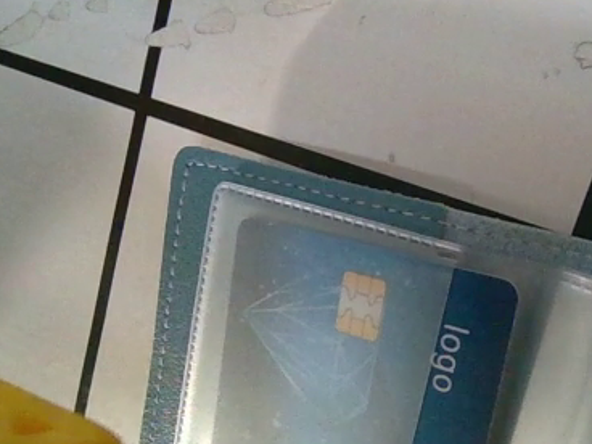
Say the depth of the spot at pixel (137, 357). [mm]

about 152 millimetres

The spot at pixel (520, 115) nearer to the lens than the spot at pixel (259, 23)?

yes

What's the range from the camera to the spot at pixel (367, 13)? [mm]

about 120 millimetres

In this picture, how far from the camera is the spot at pixel (549, 320)? [mm]

about 92 millimetres

Work out how far the spot at pixel (468, 430) is from the camera's viewpoint. [mm]

about 98 millimetres

Give the depth of the spot at pixel (354, 32) relative to the camera. [mm]

about 121 millimetres

Work out how far the spot at pixel (137, 357) is from the spot at pixel (259, 23). [mm]

about 80 millimetres

